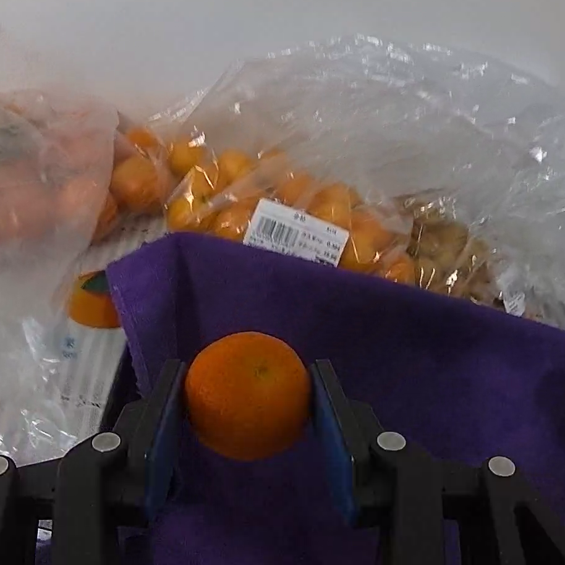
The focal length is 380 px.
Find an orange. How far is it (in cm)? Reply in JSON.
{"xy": [248, 389], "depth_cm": 9.8}
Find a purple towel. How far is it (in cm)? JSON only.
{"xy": [251, 556], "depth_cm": 12.4}
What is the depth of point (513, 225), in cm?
24.9
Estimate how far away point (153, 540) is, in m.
0.12
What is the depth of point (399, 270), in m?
0.23
